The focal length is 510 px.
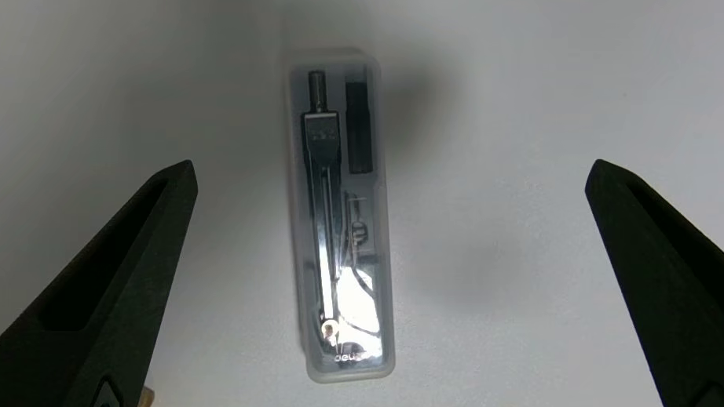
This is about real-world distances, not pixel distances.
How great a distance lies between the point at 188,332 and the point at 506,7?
0.618 ft

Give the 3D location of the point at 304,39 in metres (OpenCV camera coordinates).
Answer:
(-0.023, -0.065, 0.203)

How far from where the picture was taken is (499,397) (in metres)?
0.233

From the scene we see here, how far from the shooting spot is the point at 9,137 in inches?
7.43

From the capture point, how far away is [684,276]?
0.090 metres

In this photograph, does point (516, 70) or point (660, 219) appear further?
point (516, 70)

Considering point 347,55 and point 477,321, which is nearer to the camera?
point 347,55

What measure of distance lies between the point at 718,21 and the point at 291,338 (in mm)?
234

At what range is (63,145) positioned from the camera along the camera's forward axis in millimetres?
192

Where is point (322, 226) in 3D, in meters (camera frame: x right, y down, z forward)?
(-0.016, 0.009, 0.210)

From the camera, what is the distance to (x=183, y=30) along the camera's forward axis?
19.5 cm

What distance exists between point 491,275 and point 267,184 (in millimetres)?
105

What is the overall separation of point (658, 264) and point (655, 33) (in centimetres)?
17.2

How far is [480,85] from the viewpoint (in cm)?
21.6

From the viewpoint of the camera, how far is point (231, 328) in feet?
0.690

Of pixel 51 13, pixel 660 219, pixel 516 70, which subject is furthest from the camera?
pixel 516 70

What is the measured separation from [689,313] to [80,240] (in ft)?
0.652

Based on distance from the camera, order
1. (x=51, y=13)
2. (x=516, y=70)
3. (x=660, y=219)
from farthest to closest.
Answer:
(x=516, y=70) > (x=51, y=13) > (x=660, y=219)

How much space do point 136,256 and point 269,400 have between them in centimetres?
14.5

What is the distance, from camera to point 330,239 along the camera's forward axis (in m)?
0.211

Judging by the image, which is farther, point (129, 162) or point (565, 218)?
point (565, 218)

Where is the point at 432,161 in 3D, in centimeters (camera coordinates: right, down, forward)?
(2.9, -1.8, 21.6)

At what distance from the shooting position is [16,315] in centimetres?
19.6
